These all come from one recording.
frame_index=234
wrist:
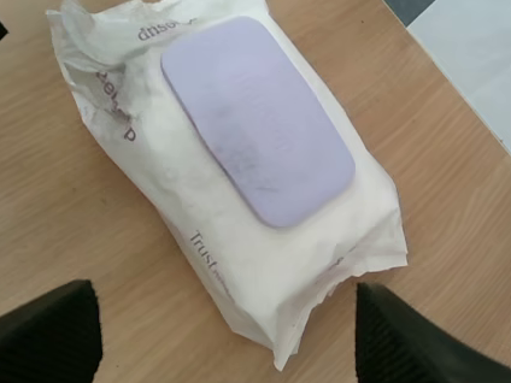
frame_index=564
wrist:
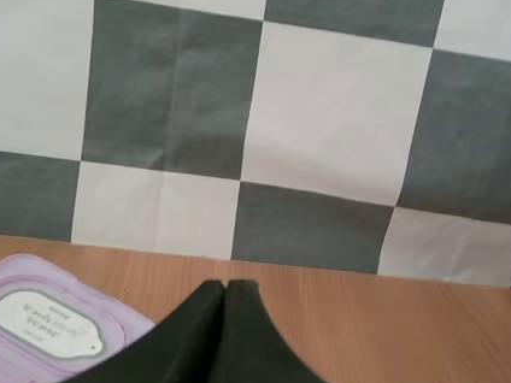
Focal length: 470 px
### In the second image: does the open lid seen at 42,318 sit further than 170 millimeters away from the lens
Yes

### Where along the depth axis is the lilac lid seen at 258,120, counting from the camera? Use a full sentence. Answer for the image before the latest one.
Looking through the camera, the lilac lid seen at 258,120 is about 237 millimeters away.

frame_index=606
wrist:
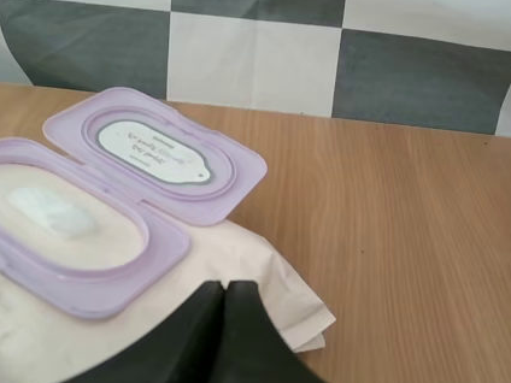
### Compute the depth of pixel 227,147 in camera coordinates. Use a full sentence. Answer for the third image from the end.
The picture puts pixel 227,147 at a depth of 230 millimeters.

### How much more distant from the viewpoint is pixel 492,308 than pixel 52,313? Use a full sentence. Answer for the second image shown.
Relative to pixel 52,313, pixel 492,308 is further back by 184 millimeters.

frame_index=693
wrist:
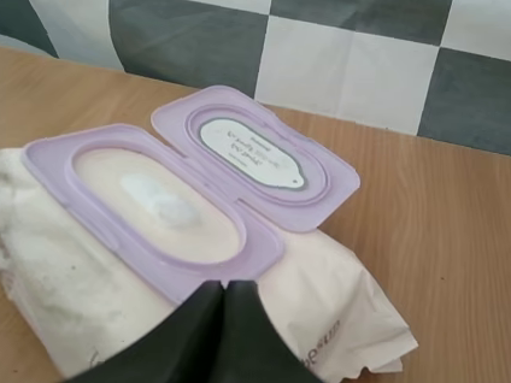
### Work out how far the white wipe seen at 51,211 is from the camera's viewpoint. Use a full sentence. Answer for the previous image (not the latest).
The distance from the camera to the white wipe seen at 51,211 comes out to 196 millimeters.

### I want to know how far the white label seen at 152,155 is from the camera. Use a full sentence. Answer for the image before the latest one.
The white label seen at 152,155 has a depth from the camera of 249 millimeters.

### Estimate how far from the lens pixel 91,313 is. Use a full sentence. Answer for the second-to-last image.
Pixel 91,313 appears at a camera distance of 161 millimeters.

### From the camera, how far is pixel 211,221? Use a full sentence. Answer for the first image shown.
Seen from the camera, pixel 211,221 lies at a depth of 227 millimeters.

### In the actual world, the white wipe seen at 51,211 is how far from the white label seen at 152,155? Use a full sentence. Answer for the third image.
Measured point to point, the white wipe seen at 51,211 and the white label seen at 152,155 are 67 millimeters apart.

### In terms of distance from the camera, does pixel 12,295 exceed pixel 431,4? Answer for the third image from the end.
No

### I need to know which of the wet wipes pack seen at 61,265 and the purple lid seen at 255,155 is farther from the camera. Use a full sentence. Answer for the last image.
Of the wet wipes pack seen at 61,265 and the purple lid seen at 255,155, the more remote from the camera is the purple lid.

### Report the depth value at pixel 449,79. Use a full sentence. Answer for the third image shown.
The range from the camera to pixel 449,79 is 405 millimeters.

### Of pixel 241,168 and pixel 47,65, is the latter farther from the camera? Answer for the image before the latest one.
Yes

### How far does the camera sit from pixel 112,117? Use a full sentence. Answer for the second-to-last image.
Pixel 112,117 appears at a camera distance of 264 millimeters.

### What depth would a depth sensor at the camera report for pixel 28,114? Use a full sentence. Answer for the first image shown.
The camera is separated from pixel 28,114 by 282 millimeters.

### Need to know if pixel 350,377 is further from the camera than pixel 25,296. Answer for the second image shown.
Yes

